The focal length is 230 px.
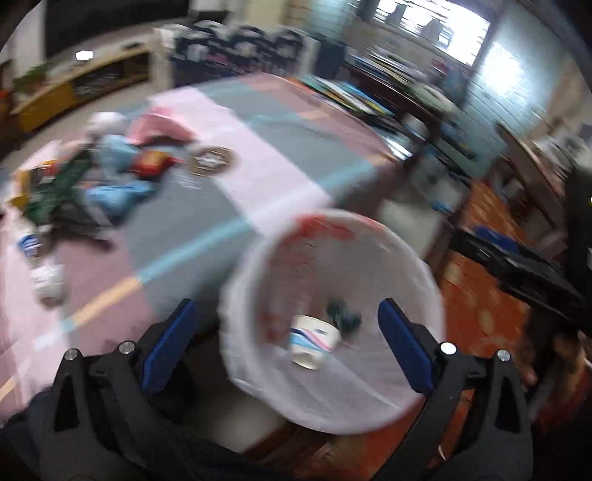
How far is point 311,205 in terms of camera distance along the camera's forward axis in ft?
1.057

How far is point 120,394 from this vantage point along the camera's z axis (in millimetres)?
42

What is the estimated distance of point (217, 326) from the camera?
248 millimetres

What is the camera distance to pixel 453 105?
69.0 centimetres

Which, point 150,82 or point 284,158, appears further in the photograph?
point 150,82

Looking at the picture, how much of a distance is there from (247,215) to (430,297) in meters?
0.278

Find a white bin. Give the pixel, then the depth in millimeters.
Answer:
(426, 274), 282 millimeters

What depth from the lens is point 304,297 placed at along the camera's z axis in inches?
15.43

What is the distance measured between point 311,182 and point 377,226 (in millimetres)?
123

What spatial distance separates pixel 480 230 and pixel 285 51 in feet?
6.359

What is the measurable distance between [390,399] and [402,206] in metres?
1.136

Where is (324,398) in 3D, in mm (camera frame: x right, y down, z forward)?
(46, 195, 224)

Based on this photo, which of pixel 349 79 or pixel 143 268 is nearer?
pixel 143 268

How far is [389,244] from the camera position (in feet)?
1.040

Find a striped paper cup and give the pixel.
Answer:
(313, 340)

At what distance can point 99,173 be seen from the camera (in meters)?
0.252

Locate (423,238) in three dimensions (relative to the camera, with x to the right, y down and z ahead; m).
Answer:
(0.716, 0.003, 1.037)

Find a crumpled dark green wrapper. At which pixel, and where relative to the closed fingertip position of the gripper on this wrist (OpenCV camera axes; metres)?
(342, 315), offset (0.107, 0.112, 0.277)

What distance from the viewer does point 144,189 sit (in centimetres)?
26.0

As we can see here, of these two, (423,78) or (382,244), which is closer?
(382,244)
